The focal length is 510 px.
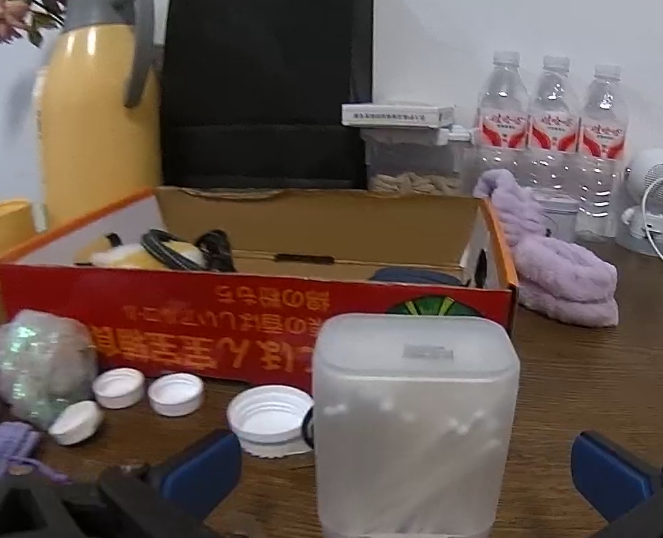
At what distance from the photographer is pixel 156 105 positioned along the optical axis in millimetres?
514

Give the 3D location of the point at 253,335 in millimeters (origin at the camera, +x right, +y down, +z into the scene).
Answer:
(-40, 33, 258)

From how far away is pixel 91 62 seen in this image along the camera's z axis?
1.456ft

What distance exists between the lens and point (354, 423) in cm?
14.2

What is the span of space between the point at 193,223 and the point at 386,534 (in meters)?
0.401

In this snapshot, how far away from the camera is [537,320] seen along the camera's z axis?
35.7 cm

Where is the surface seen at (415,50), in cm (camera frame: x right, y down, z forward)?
(9.8, -28.0, 59.9)

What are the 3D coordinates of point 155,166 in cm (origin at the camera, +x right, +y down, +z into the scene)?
(-19.6, -11.4, 53.1)

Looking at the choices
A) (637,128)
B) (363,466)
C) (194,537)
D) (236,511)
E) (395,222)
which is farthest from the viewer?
(637,128)

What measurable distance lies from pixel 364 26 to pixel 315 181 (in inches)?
7.50

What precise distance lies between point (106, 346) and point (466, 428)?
23.2cm

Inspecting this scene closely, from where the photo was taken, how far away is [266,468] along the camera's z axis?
214 millimetres

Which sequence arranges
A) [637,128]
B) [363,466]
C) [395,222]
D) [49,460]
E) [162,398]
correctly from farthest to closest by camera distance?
1. [637,128]
2. [395,222]
3. [162,398]
4. [49,460]
5. [363,466]

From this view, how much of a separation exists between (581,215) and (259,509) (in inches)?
20.60

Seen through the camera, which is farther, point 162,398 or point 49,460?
point 162,398

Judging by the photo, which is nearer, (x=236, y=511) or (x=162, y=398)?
(x=236, y=511)

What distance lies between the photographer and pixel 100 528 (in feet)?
0.255

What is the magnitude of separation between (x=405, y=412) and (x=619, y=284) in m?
0.389

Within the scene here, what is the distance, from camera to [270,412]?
0.230 metres

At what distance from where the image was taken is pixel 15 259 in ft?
1.005

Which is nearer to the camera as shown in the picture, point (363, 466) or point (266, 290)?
point (363, 466)

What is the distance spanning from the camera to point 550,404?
0.252m

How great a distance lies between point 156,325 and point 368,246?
0.788 feet
